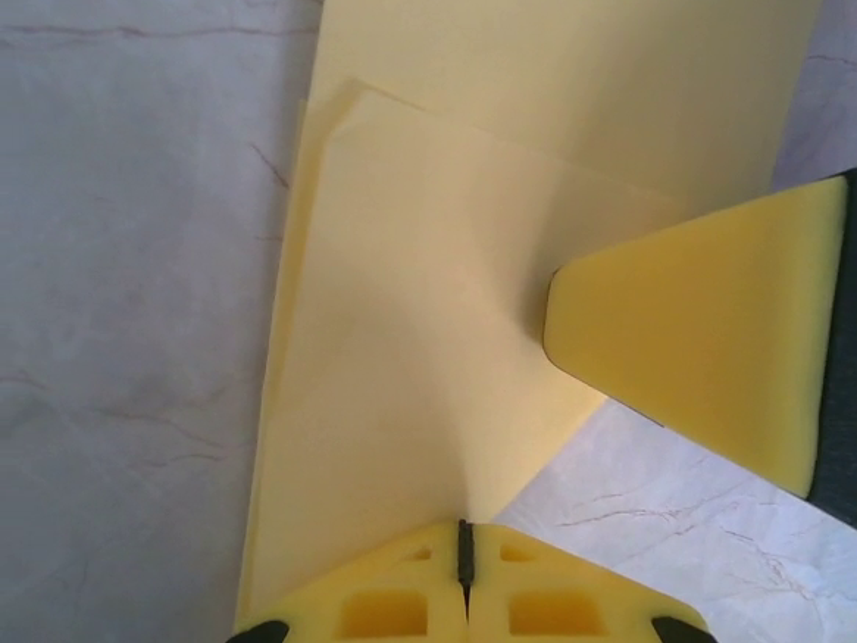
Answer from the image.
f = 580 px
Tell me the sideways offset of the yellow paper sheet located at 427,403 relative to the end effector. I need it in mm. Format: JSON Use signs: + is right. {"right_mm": -6}
